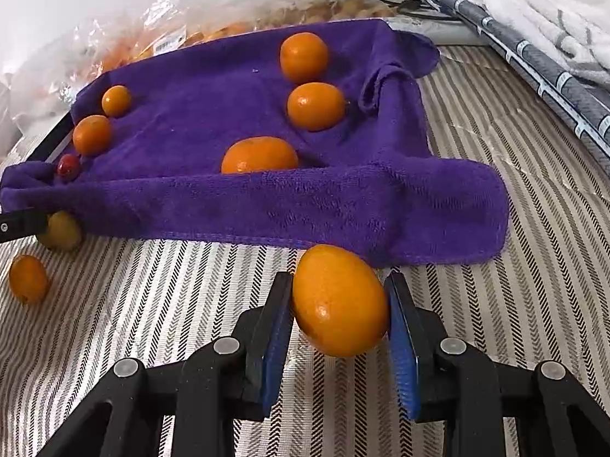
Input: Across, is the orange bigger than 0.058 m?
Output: no
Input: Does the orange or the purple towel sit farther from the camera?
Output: the purple towel
